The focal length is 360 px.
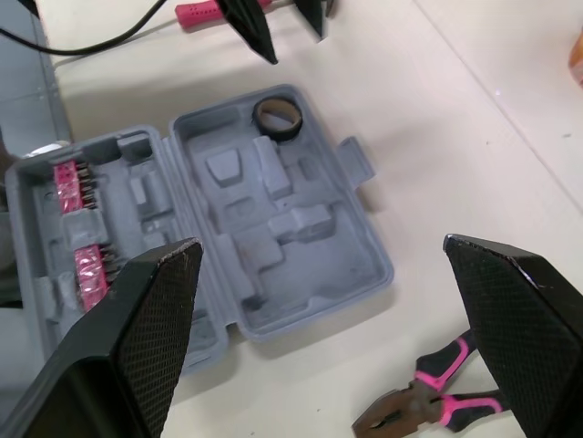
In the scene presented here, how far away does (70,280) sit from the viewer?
25.3 cm

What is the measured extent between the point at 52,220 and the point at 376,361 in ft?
0.884

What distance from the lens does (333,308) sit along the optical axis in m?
0.250

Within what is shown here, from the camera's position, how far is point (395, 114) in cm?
34.0

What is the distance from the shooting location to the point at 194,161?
29.9 cm

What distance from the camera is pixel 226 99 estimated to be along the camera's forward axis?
12.21 inches

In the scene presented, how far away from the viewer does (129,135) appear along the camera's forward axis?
0.956 ft

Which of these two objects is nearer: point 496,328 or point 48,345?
point 496,328

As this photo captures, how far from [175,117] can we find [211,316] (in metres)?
0.186

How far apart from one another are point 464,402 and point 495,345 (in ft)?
0.635

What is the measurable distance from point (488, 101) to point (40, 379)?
0.409m

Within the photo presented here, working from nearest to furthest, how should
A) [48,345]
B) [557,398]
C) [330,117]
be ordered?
[557,398] < [48,345] < [330,117]

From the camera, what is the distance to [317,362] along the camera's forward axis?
0.827ft

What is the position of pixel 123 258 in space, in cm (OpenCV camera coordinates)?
(-12.7, 2.8, 26.5)

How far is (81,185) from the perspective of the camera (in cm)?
28.1

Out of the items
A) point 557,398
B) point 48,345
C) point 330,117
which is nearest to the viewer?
point 557,398

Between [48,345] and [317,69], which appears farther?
[317,69]

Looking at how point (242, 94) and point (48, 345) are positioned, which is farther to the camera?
point (242, 94)

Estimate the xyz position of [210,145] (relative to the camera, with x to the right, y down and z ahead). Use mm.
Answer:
(-71, -65, 307)

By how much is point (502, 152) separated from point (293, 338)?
0.256 meters

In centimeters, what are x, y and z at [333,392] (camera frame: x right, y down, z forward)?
(2.8, 11.8, 24.6)

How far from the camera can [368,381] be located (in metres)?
0.250

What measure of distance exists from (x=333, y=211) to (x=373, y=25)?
0.774ft
